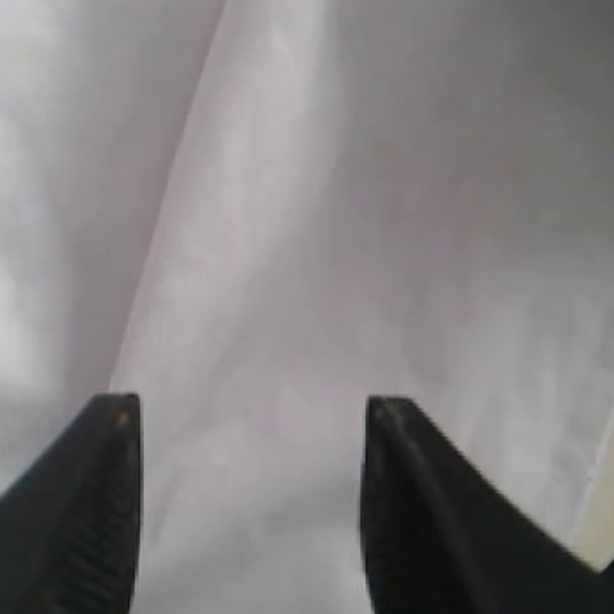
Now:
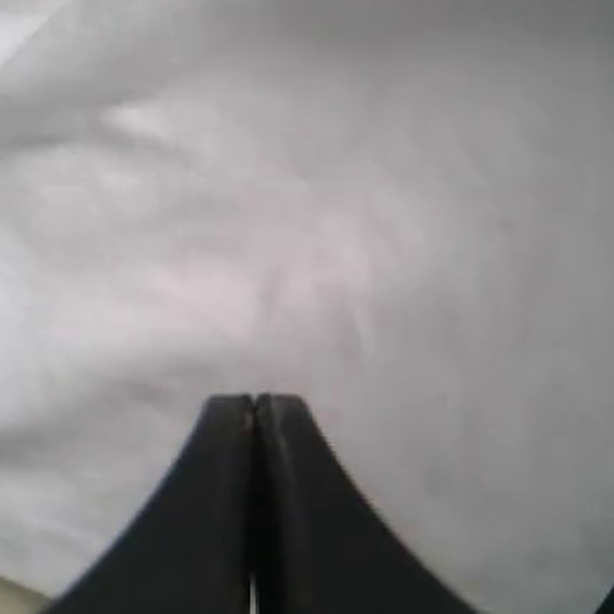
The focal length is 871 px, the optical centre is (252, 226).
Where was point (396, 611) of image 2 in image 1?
on the gripper
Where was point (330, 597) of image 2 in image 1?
on the gripper
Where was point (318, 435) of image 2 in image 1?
on the gripper
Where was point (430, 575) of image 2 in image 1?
on the gripper
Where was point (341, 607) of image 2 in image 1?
on the gripper
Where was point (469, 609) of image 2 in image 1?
on the gripper
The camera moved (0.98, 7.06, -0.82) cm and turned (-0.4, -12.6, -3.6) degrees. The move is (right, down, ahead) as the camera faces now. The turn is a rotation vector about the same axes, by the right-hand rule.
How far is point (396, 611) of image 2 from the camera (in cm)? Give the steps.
In image 1: it moves with the camera, so can't triangulate
Depth by eye: about 6.9 cm
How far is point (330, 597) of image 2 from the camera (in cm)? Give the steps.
In image 1: it moves with the camera, so can't triangulate
Depth by eye: about 7.1 cm
